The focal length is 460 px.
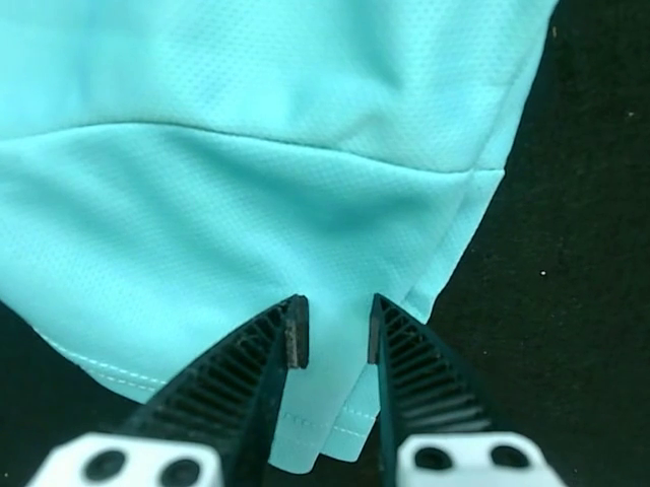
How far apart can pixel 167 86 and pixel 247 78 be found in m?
0.02

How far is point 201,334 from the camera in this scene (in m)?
0.14

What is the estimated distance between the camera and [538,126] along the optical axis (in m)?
0.13

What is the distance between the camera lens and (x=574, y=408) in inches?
6.38

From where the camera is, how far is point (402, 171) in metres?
0.12

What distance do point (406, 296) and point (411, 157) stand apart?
0.142ft

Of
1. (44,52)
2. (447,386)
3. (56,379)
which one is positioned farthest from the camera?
(56,379)

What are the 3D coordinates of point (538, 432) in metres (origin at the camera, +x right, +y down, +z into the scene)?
(0.079, 0.071, 0.167)

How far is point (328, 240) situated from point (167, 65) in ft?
0.20

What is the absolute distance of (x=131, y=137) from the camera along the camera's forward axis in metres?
0.12

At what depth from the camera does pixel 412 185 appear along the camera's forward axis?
0.12 metres

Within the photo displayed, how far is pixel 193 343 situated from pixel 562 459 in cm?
14.1

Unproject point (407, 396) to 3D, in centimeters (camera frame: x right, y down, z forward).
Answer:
(1.7, 3.2, 9.1)

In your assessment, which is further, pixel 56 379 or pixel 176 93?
pixel 56 379

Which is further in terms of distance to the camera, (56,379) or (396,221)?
(56,379)

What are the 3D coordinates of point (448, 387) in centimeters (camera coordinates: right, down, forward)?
(2.6, 3.0, 9.2)

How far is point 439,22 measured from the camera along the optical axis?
0.339 feet

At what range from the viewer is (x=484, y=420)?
3.32 inches

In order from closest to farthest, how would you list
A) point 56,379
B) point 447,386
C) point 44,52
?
1. point 447,386
2. point 44,52
3. point 56,379

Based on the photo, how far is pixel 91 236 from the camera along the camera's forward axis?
13.6cm

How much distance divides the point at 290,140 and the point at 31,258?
86mm

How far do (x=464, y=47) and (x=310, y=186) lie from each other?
1.94 inches

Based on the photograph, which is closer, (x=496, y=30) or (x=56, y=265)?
(x=496, y=30)
